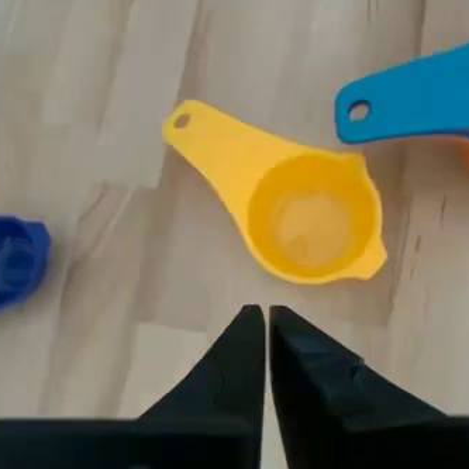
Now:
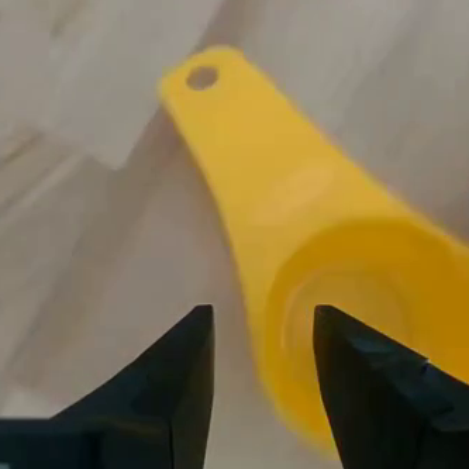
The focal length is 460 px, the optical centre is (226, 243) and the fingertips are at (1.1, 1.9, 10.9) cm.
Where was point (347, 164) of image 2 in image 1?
[268, 137]
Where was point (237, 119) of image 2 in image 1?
[205, 135]
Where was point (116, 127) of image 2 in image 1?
[146, 165]
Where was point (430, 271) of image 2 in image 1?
[333, 175]
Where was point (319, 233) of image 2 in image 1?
[263, 177]
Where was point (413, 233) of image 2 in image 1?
[311, 159]
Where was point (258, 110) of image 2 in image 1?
[215, 126]
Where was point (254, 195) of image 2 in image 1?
[225, 170]
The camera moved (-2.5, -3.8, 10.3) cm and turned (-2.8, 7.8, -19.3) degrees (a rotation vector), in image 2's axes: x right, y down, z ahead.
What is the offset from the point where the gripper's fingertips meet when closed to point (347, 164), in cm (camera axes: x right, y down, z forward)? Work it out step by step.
Match in image 1: (268, 137)
Lens distortion: small
With the camera's turn undone = (268, 137) rotated by (2.8, -7.8, 19.3) degrees = (243, 124)
Parallax in x = 243 - 347 = -104 px
Pixels from centre = 243 - 226 = 17 px
Depth = (focal length · move right - pixels from centre · move ahead) / parallax = (460 · (-2.5) - 17 · 10.3) / (-104) = (-1150 - 175.1) / (-104) = -1325.1 / (-104) = 12.7 cm
Right of the camera = (x - centre x) · depth / focal length = (347 - 226) · 12.7 / 460 = 3.3 cm
Down from the camera = (y - centre y) · depth / focal length = (164 - 243) · 12.7 / 460 = -2.2 cm
Offset = (right, down, depth) - fingertips = (3.3, -2.2, 12.7) - (1.1, 1.9, 10.9) = (2.2, -4.1, 1.8) cm
Would closing now pinch that exact spot? no
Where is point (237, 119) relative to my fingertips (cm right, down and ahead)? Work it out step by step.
Match in image 1: (205, 135)
Lens distortion: small
With the camera's turn undone = (205, 135) rotated by (2.8, -7.8, 19.3) degrees = (184, 99)
Parallax in x = 184 - 237 = -53 px
Pixels from centre = 184 - 226 = -42 px
Depth = (focal length · move right - pixels from centre · move ahead) / parallax = (460 · (-2.5) - (-42) · 10.3) / (-53) = (-1150 - (-432.6)) / (-53) = -717.4 / (-53) = 13.5 cm
Right of the camera = (x - centre x) · depth / focal length = (237 - 226) · 13.5 / 460 = 0.3 cm
Down from the camera = (y - centre y) · depth / focal length = (119 - 243) · 13.5 / 460 = -3.6 cm
Offset = (right, down, depth) - fingertips = (0.3, -3.6, 13.5) - (1.1, 1.9, 10.9) = (-0.8, -5.5, 2.6) cm
Would closing now pinch that exact spot? no
